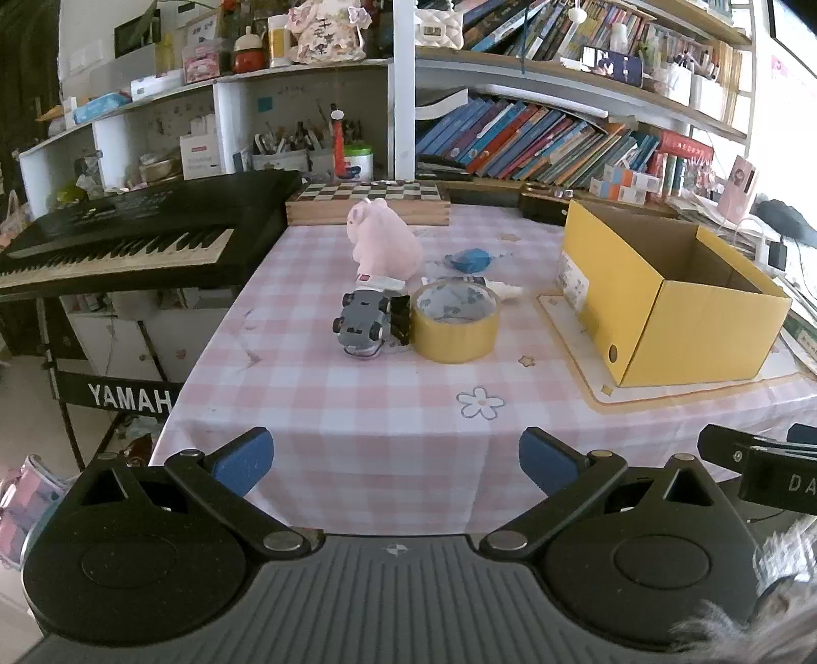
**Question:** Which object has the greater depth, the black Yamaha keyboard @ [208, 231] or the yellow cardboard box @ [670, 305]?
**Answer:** the black Yamaha keyboard

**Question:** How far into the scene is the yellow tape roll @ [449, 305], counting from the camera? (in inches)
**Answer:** 15.3 inches

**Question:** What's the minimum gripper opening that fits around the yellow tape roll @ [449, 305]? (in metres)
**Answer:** 0.081 metres

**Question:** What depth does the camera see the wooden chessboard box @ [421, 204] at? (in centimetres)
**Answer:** 62.2 centimetres

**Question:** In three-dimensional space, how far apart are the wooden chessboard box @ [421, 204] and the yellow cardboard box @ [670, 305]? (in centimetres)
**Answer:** 45.4 centimetres

